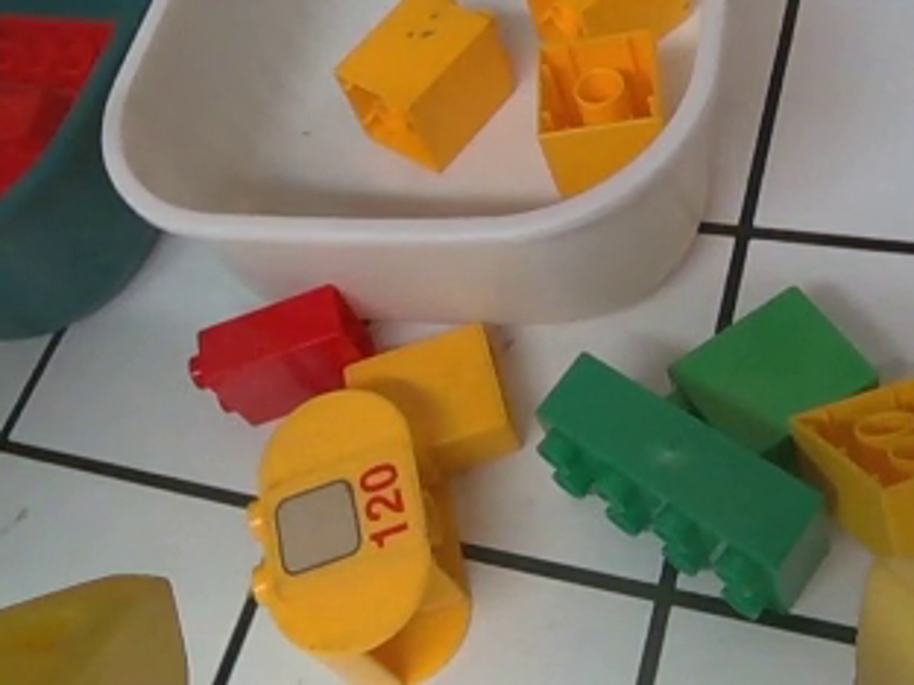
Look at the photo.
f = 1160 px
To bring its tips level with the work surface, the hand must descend 17.2 centimetres.
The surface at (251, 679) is 0.0 centimetres above the work surface.
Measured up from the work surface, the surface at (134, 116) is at 6.2 centimetres.
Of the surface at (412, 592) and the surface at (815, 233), the surface at (412, 592) is higher.
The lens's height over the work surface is 26.4 centimetres.
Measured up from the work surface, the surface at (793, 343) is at 1.5 centimetres.
